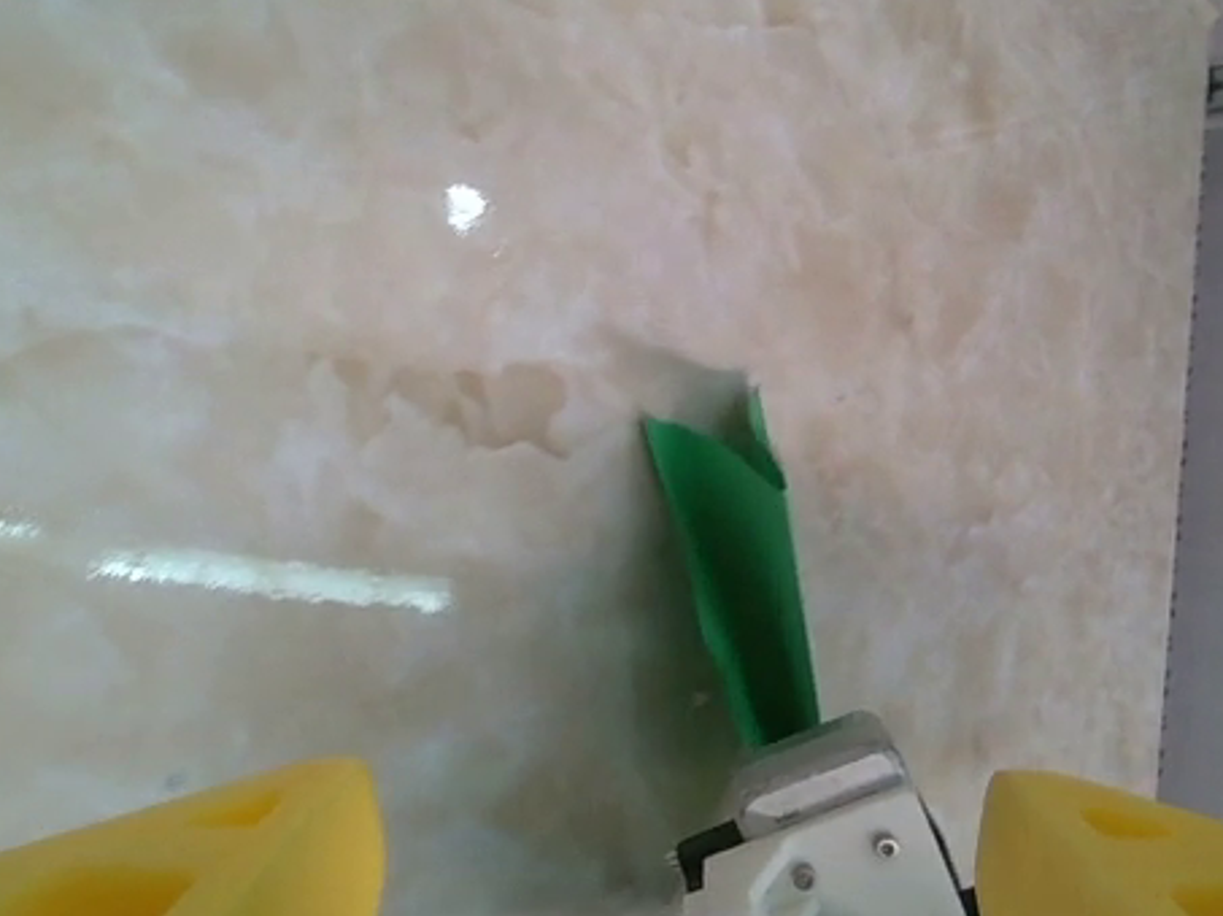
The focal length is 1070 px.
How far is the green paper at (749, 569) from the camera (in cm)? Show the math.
Physical size: about 3.6 cm
Edge pixels: (691, 586), (792, 558)
Size in pixels = sqrt((792 - 691)^2 + (586 - 558)^2) = 105 px
Distance from the camera = focal length * physical size / size in pixels = 1070 * 3.6 / 105 = 36.7 cm
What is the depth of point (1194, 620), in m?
0.81
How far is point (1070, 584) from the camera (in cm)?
59.7
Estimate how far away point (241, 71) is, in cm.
24.3
